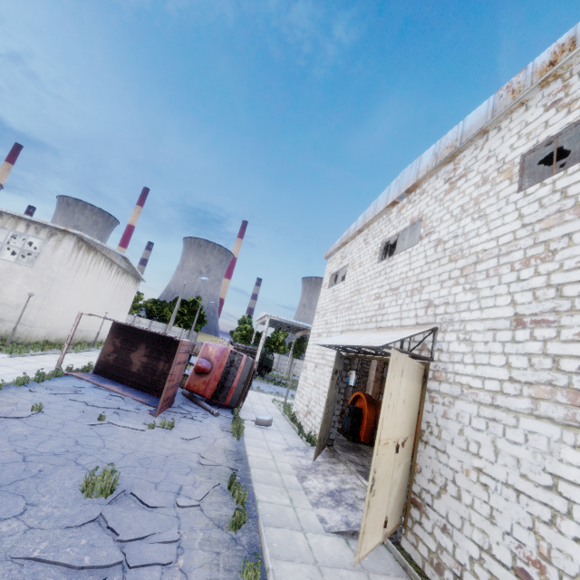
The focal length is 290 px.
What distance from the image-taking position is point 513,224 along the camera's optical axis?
21.4 feet

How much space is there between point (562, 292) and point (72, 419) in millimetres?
13096

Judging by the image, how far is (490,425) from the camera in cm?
566

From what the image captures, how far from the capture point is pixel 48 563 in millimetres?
4043

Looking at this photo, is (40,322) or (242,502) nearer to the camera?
(242,502)

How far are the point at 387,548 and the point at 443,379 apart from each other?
13.3 ft

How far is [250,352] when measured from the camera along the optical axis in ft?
129

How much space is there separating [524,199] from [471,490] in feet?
20.3

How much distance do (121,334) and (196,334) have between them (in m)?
45.8

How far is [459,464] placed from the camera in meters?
6.06

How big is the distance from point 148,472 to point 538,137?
1216cm

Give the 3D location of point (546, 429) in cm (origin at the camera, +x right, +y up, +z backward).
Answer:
(419, -227, -473)

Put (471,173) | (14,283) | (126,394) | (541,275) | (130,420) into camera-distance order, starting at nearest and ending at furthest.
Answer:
(541,275) → (471,173) → (130,420) → (126,394) → (14,283)

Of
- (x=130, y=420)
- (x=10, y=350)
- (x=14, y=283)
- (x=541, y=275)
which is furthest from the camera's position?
(x=14, y=283)

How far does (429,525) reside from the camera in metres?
6.34

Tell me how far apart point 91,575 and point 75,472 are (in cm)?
295

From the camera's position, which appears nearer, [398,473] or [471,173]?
[398,473]

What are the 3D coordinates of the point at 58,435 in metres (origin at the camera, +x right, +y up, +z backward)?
(-6.32, -3.97, -7.91)

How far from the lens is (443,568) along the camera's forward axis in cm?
573

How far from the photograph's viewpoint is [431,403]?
24.0 ft

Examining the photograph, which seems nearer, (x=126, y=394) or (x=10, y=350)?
(x=126, y=394)

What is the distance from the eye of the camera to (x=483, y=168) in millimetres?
8008

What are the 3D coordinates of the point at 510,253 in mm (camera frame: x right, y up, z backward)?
(4848, 806, -6371)
